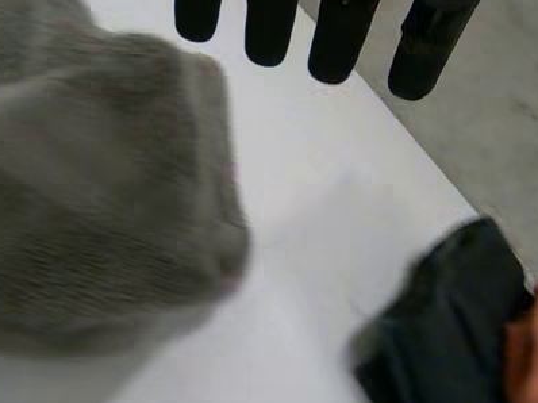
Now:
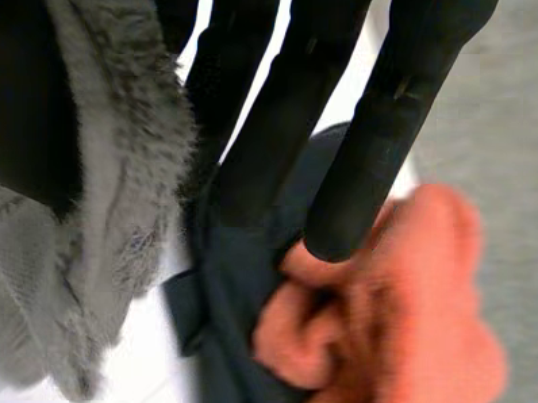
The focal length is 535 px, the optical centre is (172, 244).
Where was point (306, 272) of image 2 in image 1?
out of view
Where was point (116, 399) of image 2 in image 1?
out of view
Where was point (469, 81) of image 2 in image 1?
[524, 138]
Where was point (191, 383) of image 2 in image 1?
out of view
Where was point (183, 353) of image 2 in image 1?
out of view
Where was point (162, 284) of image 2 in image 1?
out of view
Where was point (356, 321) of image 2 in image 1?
out of view
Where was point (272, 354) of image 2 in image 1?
out of view
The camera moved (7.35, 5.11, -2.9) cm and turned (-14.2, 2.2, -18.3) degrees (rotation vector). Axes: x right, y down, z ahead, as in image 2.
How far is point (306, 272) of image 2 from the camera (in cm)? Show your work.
Match in image 1: out of view, so can't triangulate
Depth ≈ 31.3 cm
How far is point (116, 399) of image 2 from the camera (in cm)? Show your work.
Match in image 1: out of view, so can't triangulate
Depth ≈ 30.3 cm
